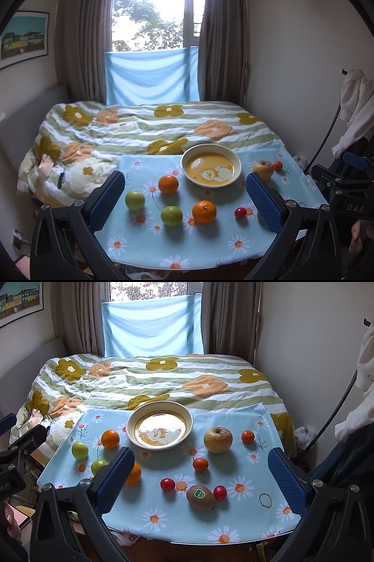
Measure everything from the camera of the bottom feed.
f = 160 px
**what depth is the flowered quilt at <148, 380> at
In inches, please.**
41.1 inches

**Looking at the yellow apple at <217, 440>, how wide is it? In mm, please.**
72 millimeters

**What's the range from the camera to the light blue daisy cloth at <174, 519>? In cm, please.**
25.7 centimeters

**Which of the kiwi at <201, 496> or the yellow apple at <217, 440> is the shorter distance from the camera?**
the kiwi

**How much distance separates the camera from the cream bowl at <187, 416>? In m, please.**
0.477 meters

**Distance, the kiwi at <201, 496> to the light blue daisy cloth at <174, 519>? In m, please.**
0.078 meters

